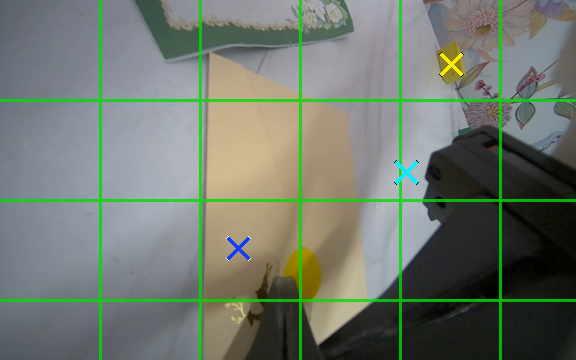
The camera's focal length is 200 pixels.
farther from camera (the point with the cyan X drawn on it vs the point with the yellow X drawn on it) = point with the yellow X drawn on it
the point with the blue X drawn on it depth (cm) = 8.7
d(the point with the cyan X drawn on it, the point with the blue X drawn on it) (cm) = 19.7
